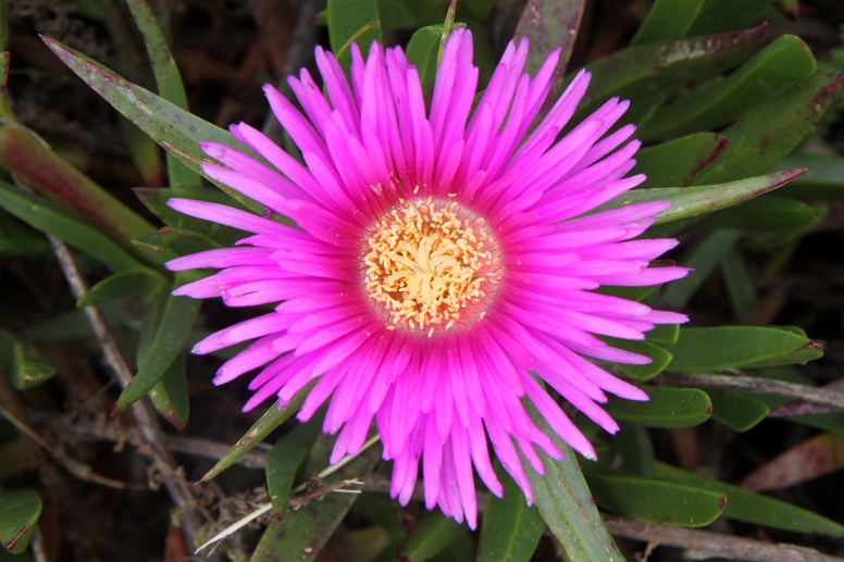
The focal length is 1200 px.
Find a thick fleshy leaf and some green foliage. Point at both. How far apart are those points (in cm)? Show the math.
Thick fleshy leaf: pixel (152, 115), depth ≈ 20.9 cm
Green foliage: pixel (740, 349), depth ≈ 22.1 cm
Difference in the image plane ≈ 11.4 cm
Depth difference = 22.1 - 20.9 = 1.2 cm
Straight-line distance = √(difference in the image plane² + depth difference²) = √(11.4² + 1.2²) = 11.5 cm
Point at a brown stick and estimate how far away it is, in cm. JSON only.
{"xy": [137, 408], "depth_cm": 24.7}
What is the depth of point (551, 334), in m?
0.206
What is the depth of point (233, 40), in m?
0.315
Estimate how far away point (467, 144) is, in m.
0.211
